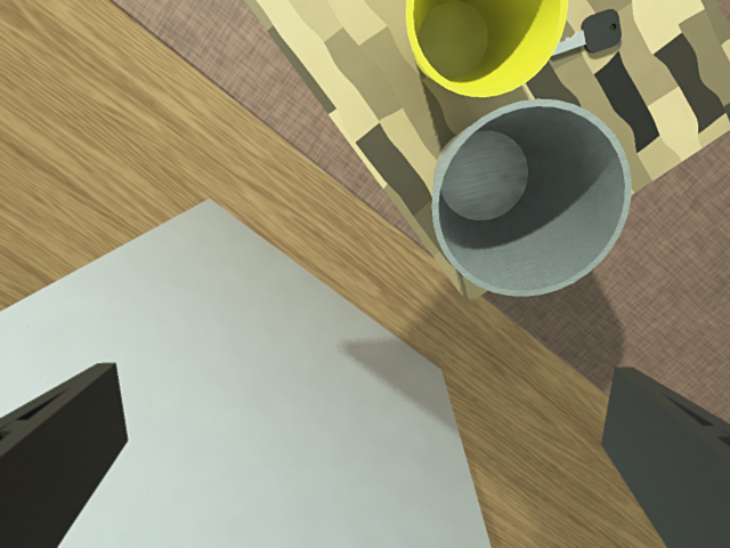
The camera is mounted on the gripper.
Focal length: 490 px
the spot at pixel [310, 546] vs the key at [594, 33] closest:
the key at [594, 33]
more distant: the cup at [530, 196] or the spot at pixel [153, 485]:
the spot at pixel [153, 485]
camera range to the spot at pixel [368, 182]:
13.0 inches
far object the spot at pixel [516, 241] vs the spot at pixel [340, 275]:
the spot at pixel [340, 275]
range to the spot at pixel [552, 462]:
56.2 inches
camera-to-spot at pixel [573, 490] distance:
57.3 inches
measured distance the key at [594, 33] to the spot at pixel [153, 485]:
20.5 inches
